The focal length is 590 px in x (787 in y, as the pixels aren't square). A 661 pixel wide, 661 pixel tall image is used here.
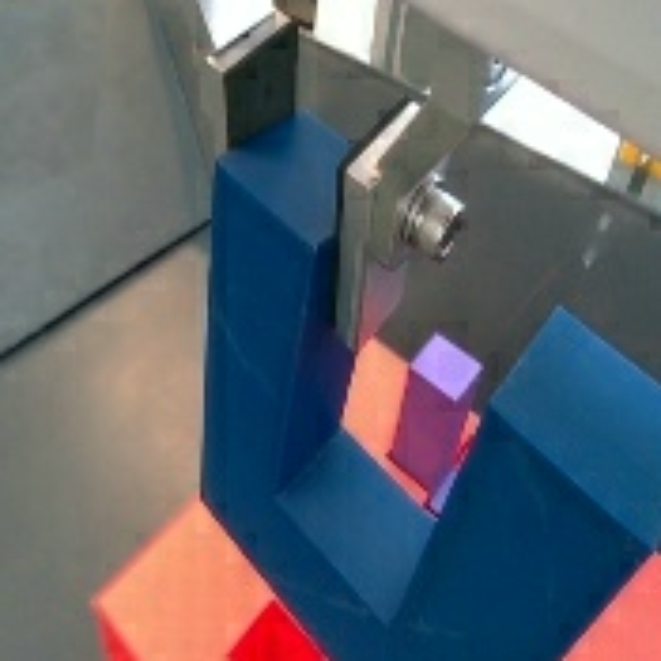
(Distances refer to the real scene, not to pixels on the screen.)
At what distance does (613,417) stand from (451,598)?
0.046 metres

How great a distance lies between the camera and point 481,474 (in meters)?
0.116

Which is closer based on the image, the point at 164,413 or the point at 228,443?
the point at 228,443

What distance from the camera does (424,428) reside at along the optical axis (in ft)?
1.105

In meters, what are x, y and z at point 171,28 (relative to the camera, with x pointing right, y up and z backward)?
(-0.158, 0.224, -0.584)

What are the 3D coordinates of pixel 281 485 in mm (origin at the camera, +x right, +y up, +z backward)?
(-14, -33, -163)

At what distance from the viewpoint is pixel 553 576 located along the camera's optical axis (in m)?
0.112

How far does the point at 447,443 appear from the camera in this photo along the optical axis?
13.20 inches

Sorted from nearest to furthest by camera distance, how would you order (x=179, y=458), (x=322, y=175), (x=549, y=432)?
(x=549, y=432), (x=322, y=175), (x=179, y=458)

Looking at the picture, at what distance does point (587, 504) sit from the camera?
4.03 inches

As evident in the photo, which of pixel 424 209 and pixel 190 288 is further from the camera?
pixel 190 288

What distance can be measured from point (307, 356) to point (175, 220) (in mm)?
450

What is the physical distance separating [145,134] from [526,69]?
53.2cm

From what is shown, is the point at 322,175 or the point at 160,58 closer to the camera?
the point at 322,175

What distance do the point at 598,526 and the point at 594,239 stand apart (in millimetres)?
335

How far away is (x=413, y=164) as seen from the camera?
0.375 feet

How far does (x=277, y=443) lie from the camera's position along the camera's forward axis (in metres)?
0.154

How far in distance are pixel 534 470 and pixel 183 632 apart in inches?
8.62

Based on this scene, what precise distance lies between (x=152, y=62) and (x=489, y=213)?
345 millimetres

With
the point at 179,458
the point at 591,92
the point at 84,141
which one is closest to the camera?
the point at 591,92

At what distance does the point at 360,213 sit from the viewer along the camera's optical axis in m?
0.118

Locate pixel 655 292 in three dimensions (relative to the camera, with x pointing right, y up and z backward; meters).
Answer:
(0.202, 0.017, -0.388)

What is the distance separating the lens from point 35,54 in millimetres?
500
